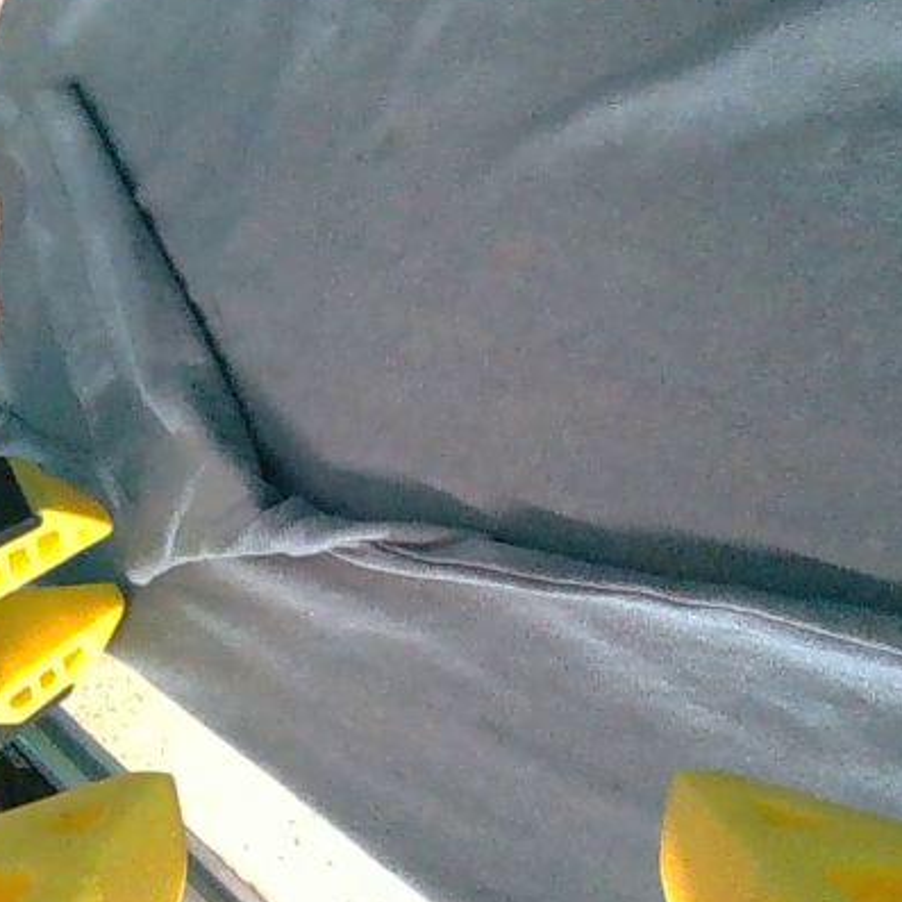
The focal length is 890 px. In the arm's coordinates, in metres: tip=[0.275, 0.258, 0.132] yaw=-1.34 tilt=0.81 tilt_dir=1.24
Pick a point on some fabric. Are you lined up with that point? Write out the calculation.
Fabric: at (569, 348)
Spot straight below the gripper: (809, 619)
Offset right in the picture ≈ -0.057 m
Offset up in the picture ≈ 0.060 m
Picture right, in the arm's axes = (cos(yaw), sin(yaw)) = (cos(-1.34), sin(-1.34)) = (0.229, -0.973)
Picture up, in the arm's axes = (-sin(yaw), cos(yaw)) = (0.973, 0.229)
Move = offset right × picture right + offset up × picture up = -0.057 × (0.229, -0.973) + 0.060 × (0.973, 0.229) = (0.045, 0.069) m
New position = tip + move = (0.275, 0.258) + (0.045, 0.069) = (0.320, 0.327) m
Distance to move = √(0.045² + 0.069²) = 0.082 m
Lined up (within 0.02 m)? 0.082 ≥ 0.02, so no
